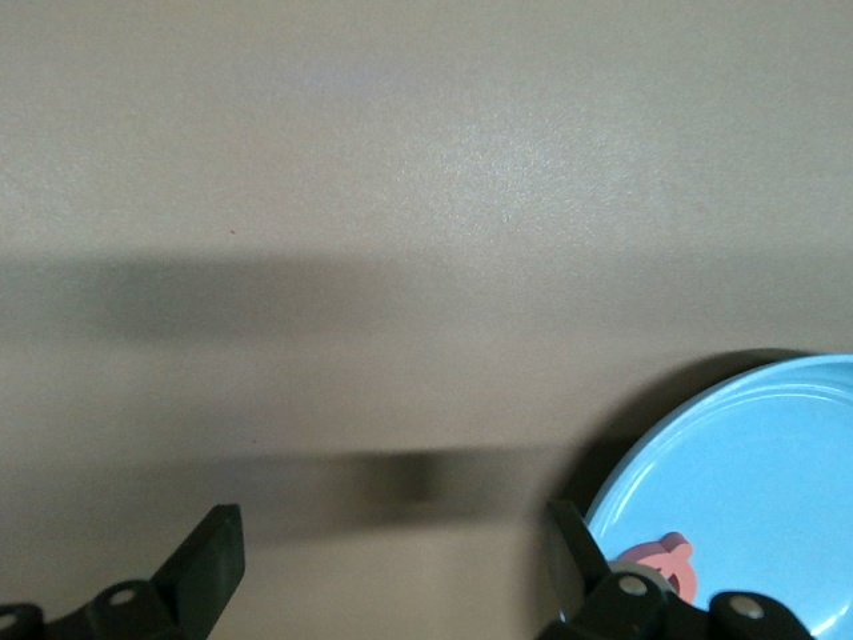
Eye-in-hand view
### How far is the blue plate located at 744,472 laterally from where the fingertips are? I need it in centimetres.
14.0 to the right

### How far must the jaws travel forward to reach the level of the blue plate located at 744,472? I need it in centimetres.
4.3

